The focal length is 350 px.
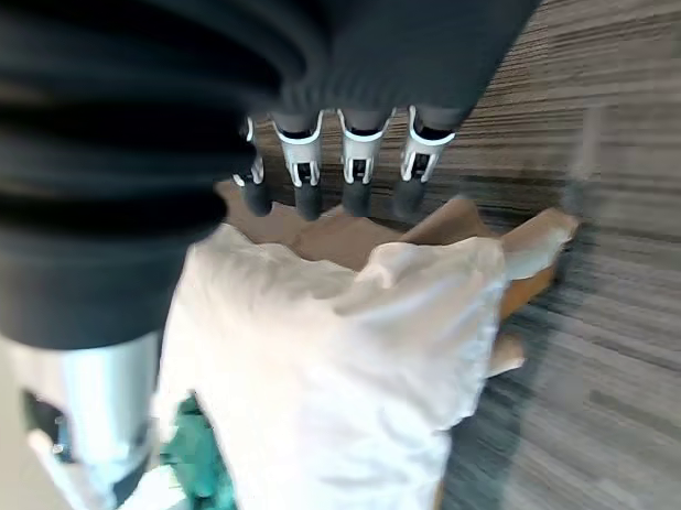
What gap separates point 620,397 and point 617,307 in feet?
0.498

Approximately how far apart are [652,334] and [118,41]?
2.353ft

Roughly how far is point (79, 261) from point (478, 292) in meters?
0.335

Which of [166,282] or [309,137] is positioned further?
[309,137]

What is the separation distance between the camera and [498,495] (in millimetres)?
775

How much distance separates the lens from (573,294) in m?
0.605

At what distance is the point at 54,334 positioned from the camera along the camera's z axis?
8.8cm

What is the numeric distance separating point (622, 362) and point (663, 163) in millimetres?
306

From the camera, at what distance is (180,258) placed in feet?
0.294

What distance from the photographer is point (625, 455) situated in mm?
593

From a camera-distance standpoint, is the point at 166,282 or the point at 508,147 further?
the point at 508,147

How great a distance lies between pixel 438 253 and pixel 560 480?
631mm

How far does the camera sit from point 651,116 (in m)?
0.496

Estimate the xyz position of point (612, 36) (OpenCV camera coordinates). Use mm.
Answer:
(371, -298, 506)

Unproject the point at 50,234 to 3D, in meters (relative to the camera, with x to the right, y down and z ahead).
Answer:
(-0.055, -0.004, 0.063)

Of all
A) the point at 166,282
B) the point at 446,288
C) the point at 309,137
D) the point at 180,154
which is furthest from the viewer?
the point at 446,288

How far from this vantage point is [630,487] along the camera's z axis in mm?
593

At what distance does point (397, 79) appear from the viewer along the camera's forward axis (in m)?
0.078

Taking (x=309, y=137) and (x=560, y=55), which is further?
(x=560, y=55)

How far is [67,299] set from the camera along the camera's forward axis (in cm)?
8.1

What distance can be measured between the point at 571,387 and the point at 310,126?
0.708 metres

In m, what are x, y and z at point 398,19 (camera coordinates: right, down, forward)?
(0.010, -0.041, 0.063)

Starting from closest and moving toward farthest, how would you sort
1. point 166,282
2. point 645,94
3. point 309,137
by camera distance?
point 166,282, point 309,137, point 645,94
